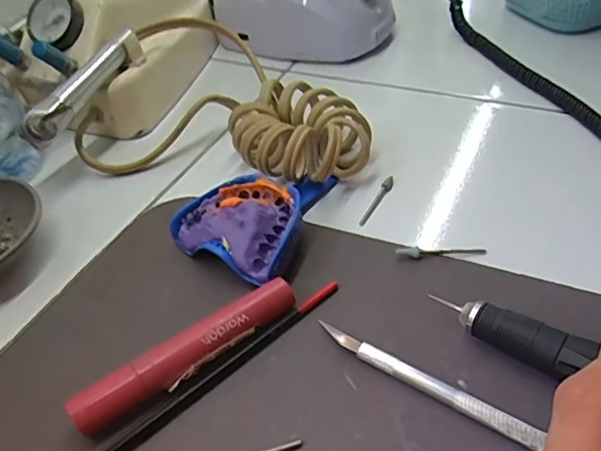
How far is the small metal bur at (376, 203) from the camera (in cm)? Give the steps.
Edges: (393, 177), (358, 223)
Physical size ≈ 3.5 cm
Size in pixels = √((393 - 358)² + (223 - 177)²) = 58 px
Focal length ≈ 530 px
Depth = focal length × physical size / size in pixels = 530 × 3.5 / 58 = 32.0 cm
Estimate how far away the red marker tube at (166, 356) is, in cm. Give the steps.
Edges: (71, 423), (291, 289)
Physical size ≈ 11.7 cm
Size in pixels = √((291 - 71)² + (423 - 289)²) = 258 px
Depth = focal length × physical size / size in pixels = 530 × 11.7 / 258 = 24.0 cm
